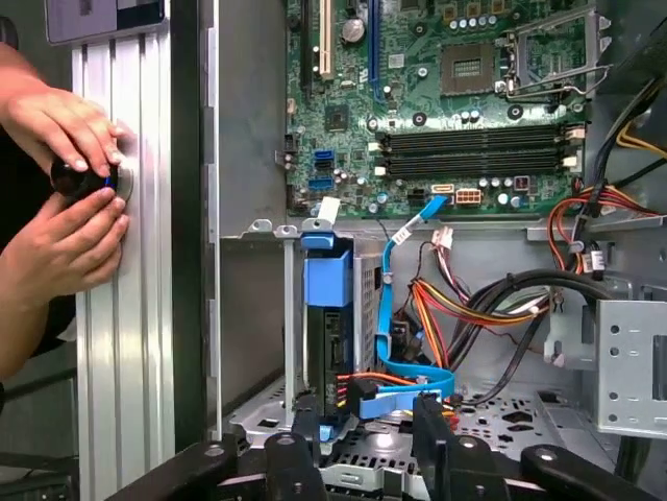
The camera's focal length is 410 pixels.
What is the distance between the camera and the surface at 211,424? I need it in centimeters. Format: JSON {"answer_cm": 23.7}
More than 80 cm between the camera and the surface at 456,169? Format: JSON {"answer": false}
If I'm looking through this camera, how far away is the surface at 317,82? I need it in centimeters. Format: JSON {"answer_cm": 37.1}
What's the camera's distance to the surface at 192,110? I need it in centimeters. Format: JSON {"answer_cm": 22.9}
Estimate how far from the lens the surface at 466,151 is. I need it in centimeters. Format: JSON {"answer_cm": 33.4}
